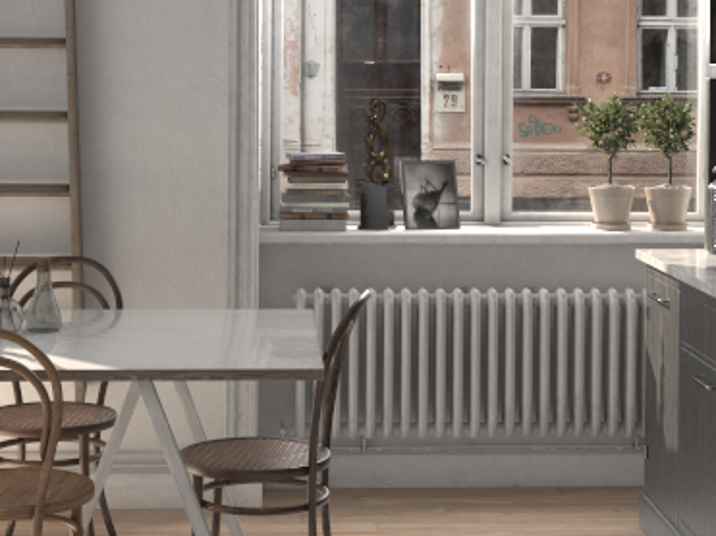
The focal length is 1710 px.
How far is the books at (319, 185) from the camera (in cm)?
641.1
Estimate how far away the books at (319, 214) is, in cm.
639.3
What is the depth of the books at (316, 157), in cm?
641.4
